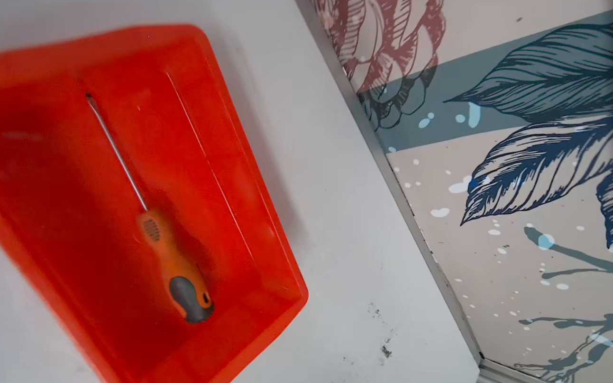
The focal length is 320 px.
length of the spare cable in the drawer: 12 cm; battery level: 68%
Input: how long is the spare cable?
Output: the spare cable is 12 cm long.
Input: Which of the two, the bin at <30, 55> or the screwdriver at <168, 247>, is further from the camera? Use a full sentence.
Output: Of the pair the bin at <30, 55> and the screwdriver at <168, 247>, the one farther out is the screwdriver.
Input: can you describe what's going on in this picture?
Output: a screwdriver is lying in a red-orange plastic tray on a pale, slightly scuffed surface. to the right there's a patterned area with big dark leaves, branches and paint-like splashes.
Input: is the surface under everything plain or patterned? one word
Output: plain
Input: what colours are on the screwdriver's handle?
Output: orange and dark grey
